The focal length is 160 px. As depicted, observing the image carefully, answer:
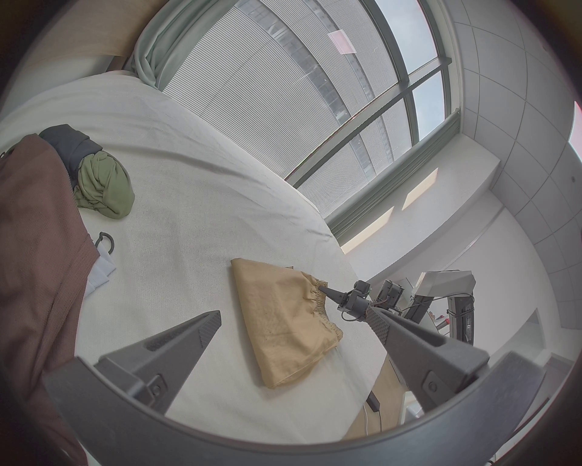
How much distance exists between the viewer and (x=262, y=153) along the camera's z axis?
125.8cm

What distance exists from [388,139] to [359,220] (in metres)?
1.115

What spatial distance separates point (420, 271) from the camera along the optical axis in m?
1.969

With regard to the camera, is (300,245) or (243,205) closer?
(243,205)

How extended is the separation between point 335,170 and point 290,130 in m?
0.613

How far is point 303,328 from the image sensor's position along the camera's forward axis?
0.896 ft

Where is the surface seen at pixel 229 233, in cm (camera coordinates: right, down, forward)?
(-15.1, 0.2, 37.7)

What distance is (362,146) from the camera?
140.2cm

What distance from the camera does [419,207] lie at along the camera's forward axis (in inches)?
65.76

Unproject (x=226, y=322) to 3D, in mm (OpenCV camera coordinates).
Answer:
(-107, 149, 228)

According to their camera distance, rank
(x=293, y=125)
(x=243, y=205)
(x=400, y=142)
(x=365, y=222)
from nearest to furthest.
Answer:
(x=243, y=205), (x=293, y=125), (x=400, y=142), (x=365, y=222)

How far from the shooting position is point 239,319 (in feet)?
0.824

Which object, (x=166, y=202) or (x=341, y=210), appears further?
(x=341, y=210)

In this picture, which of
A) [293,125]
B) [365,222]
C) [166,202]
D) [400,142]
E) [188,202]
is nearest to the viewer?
[166,202]

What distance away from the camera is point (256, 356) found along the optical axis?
0.202 meters

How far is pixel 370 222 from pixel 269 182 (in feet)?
5.513

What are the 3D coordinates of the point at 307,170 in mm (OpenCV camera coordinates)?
(157, -586, 1418)

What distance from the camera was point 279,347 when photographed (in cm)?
22.1

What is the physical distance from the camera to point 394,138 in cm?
144.4

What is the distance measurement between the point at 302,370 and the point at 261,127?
139.3 centimetres

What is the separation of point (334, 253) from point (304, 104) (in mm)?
1179

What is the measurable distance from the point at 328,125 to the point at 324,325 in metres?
1.532

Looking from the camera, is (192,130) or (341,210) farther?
(341,210)
